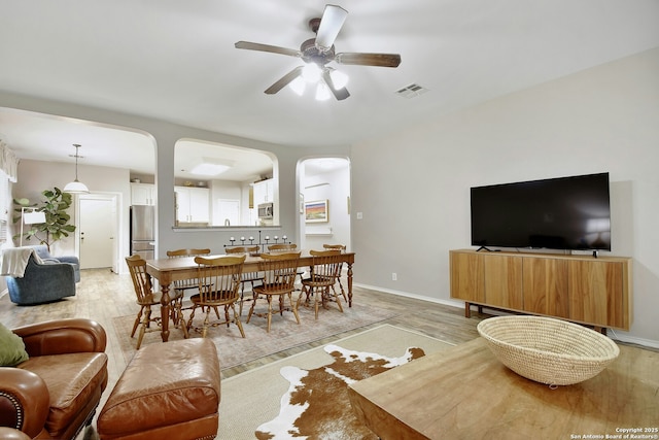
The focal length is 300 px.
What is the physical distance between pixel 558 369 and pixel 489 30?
2401 mm

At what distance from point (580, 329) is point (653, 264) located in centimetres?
219

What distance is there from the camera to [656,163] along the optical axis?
261cm

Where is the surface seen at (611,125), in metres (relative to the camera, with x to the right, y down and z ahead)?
(2.64, -0.89, 2.84)

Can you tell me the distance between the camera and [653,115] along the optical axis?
2.63 metres

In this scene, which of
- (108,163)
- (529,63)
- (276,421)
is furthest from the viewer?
(108,163)

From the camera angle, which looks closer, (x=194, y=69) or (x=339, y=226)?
(x=194, y=69)

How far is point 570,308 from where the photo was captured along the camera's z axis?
2680 mm

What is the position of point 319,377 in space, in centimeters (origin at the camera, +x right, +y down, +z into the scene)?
(-7, 110, 212)

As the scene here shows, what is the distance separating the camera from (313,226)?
845 centimetres

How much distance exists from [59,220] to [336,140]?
6.17 meters

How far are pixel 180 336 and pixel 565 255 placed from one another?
389 cm

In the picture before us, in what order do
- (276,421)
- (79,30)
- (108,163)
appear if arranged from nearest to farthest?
1. (276,421)
2. (79,30)
3. (108,163)

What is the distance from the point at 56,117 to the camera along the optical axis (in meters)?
3.57

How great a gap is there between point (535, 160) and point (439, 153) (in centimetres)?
119

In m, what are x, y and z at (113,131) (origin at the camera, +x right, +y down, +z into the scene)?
(-3.36, -1.38, 4.72)

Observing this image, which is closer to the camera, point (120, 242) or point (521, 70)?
point (521, 70)

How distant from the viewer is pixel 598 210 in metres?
2.73

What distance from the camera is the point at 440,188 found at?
4180 millimetres

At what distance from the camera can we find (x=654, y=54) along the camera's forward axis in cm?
263

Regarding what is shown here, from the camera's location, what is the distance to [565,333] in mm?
1312

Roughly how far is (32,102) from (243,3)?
10.1 ft

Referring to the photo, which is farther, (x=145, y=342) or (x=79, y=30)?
(x=145, y=342)
